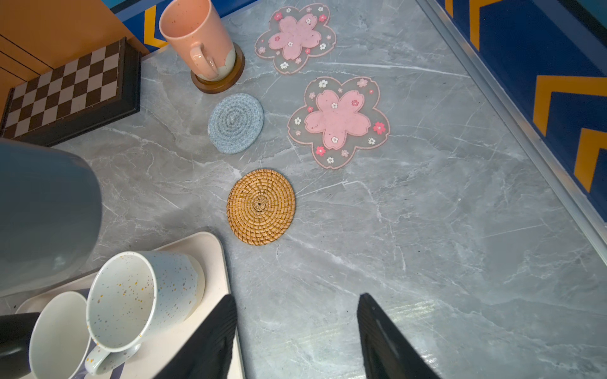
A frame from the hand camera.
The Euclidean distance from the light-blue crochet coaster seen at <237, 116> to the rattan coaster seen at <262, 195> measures fourteen centimetres.
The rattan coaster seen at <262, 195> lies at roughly thirty-two centimetres from the camera.
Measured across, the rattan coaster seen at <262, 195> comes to eleven centimetres.
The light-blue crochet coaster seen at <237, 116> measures ten centimetres across.
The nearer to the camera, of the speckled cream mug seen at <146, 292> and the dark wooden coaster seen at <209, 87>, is the speckled cream mug.
